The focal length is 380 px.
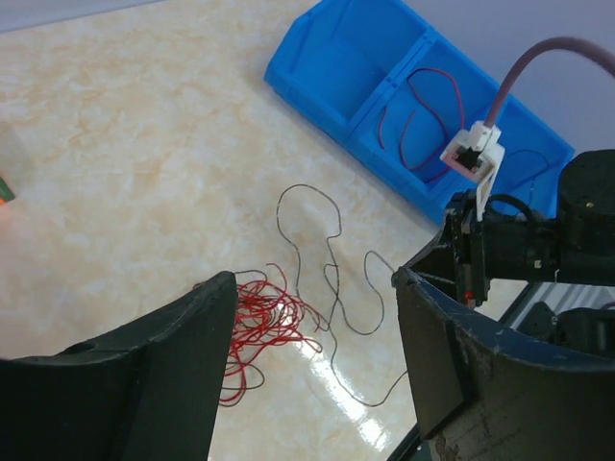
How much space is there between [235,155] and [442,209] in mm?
306

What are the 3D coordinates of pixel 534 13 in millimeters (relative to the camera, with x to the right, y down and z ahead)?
(365, -356, 609)

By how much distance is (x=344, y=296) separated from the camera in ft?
1.64

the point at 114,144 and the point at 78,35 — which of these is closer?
the point at 114,144

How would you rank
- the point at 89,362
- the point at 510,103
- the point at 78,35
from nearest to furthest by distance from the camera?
the point at 89,362, the point at 78,35, the point at 510,103

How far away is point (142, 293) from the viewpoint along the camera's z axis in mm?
414

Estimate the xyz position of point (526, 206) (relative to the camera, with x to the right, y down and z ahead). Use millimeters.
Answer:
(189, -21, 329)

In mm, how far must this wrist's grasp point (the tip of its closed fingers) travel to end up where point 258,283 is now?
325

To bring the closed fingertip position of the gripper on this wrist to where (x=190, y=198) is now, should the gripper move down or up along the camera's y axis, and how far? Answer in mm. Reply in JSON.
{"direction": "up", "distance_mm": 60}

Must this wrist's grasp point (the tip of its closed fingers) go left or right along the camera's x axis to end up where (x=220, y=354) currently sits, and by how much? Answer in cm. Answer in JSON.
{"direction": "left", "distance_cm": 3.2}

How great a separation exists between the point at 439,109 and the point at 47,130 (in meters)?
0.61

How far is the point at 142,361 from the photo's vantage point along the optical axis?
71 millimetres

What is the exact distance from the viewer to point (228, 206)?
48.7cm

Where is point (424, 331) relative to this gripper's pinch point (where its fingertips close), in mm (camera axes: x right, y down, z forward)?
(32, 10, -40)

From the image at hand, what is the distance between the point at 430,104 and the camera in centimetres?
68.2

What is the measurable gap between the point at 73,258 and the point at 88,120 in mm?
180

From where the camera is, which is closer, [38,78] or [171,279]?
[171,279]

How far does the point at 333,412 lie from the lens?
1.443 ft

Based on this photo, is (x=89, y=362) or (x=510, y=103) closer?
(x=89, y=362)

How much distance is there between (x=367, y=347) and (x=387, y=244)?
0.15 metres

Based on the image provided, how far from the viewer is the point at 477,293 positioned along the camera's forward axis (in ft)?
1.12

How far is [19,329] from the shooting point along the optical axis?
36.4 cm

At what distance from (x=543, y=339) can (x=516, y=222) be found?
0.31 meters

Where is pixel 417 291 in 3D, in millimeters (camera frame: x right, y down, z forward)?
(33, 19, 119)

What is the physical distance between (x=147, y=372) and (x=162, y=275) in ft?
1.25

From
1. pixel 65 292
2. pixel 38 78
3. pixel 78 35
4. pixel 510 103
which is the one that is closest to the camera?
pixel 65 292

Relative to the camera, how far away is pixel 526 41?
636 millimetres
